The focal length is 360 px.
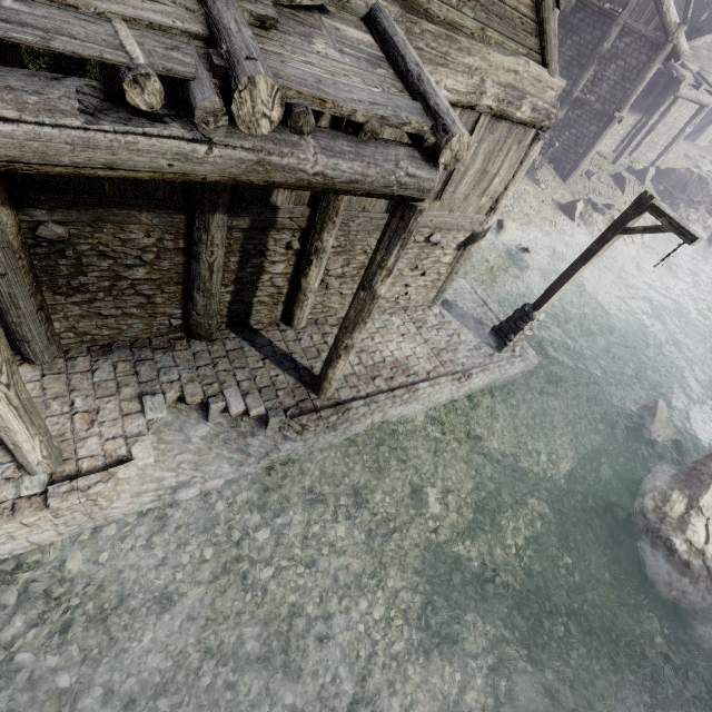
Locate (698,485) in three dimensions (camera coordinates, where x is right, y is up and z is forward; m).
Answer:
(9.05, -3.43, 9.42)

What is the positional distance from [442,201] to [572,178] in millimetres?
17225

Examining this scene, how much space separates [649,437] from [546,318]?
17.4 feet

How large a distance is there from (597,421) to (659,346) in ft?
24.9

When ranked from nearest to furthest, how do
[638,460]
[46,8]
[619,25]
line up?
1. [46,8]
2. [638,460]
3. [619,25]

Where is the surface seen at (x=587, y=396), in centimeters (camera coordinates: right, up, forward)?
(815, -143, 1252)

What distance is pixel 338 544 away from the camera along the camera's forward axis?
23.5 ft

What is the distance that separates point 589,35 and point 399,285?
17.9 metres

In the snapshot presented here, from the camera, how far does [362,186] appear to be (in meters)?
3.81

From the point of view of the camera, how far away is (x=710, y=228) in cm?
2420

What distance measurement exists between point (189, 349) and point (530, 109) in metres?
8.16

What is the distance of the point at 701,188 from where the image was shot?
79.4ft

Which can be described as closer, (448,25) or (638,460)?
(448,25)

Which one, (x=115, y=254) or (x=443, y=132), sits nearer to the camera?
(x=443, y=132)

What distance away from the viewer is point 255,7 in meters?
3.15

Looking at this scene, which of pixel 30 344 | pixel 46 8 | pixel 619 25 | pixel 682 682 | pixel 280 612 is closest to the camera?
pixel 46 8

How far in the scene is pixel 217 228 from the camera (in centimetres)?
552

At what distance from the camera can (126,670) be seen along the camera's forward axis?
17.2 ft

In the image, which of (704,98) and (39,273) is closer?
(39,273)

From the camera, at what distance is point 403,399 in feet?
27.3

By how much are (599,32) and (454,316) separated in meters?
16.9

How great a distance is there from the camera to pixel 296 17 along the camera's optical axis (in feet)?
12.2

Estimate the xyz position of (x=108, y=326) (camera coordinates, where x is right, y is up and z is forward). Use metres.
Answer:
(-4.45, 0.53, 6.40)
